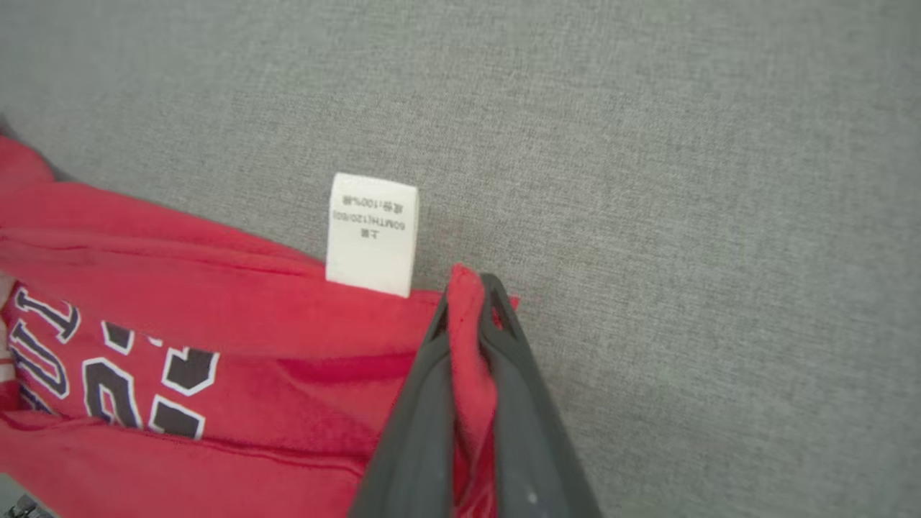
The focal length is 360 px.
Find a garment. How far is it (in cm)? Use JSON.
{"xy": [203, 301], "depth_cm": 14.6}
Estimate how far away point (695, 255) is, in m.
0.125
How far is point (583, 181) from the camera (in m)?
0.138
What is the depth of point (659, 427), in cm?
11.8
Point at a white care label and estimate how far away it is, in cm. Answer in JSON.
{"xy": [372, 202], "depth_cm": 9.8}
